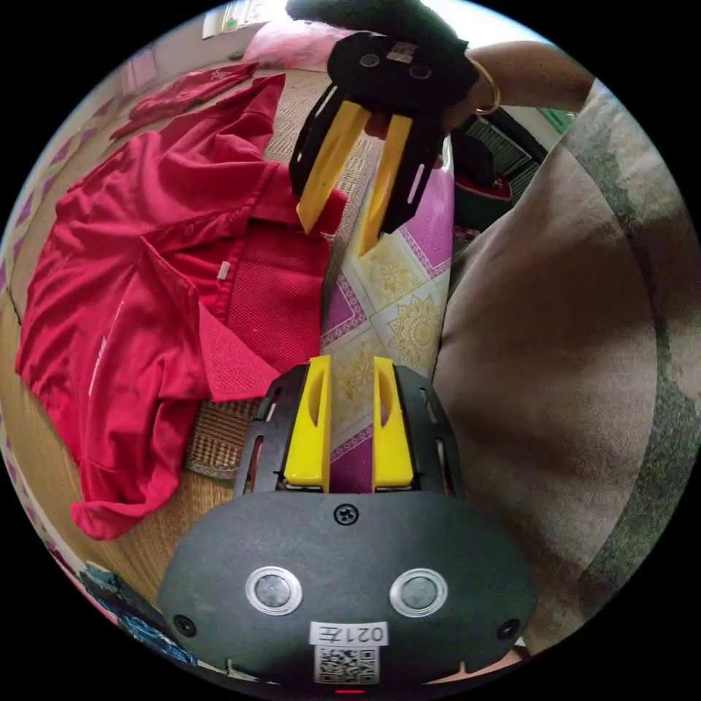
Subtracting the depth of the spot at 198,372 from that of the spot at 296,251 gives 4.9 centimetres.
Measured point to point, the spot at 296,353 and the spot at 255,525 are 16.0 centimetres apart.
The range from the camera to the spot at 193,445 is 16.4 centimetres.
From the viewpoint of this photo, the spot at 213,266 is 17.5 centimetres away.
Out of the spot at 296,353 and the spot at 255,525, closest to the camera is the spot at 255,525.
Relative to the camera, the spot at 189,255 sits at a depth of 16.6 centimetres.
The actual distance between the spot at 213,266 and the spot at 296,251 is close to 9.1 centimetres.
